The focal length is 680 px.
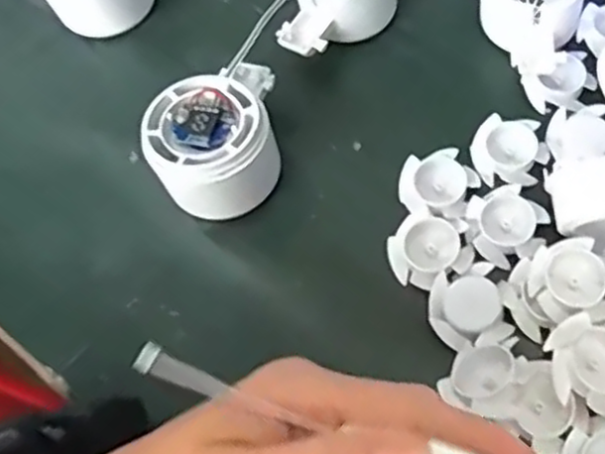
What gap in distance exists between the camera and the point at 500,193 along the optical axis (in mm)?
338

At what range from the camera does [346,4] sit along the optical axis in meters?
0.38

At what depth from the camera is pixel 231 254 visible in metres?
0.37

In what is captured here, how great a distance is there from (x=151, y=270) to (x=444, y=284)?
5.82 inches

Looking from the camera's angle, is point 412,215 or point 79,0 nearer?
point 412,215

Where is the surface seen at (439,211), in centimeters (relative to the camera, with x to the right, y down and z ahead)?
(6.9, -0.7, 33.6)

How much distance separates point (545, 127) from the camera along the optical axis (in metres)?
0.35

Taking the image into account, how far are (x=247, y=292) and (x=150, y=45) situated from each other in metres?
0.18

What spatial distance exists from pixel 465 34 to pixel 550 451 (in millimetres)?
254

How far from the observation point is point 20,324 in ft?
1.19

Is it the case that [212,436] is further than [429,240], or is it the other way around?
[429,240]

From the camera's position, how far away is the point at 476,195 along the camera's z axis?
33.6 centimetres

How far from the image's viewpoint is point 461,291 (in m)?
0.32

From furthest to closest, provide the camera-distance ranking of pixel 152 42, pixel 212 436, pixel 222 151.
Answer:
1. pixel 152 42
2. pixel 222 151
3. pixel 212 436

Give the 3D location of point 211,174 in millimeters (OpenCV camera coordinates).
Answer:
(-40, -25, 329)

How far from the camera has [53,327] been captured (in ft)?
1.18

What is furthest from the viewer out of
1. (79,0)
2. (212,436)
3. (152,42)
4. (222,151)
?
(152,42)

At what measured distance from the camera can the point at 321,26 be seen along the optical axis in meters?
0.38

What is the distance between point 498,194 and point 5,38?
0.32 metres

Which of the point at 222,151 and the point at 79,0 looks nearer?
the point at 222,151

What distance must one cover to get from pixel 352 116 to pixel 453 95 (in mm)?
65

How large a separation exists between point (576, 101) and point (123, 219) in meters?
0.25

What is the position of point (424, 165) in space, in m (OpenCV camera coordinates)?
(0.065, -0.032, 0.352)
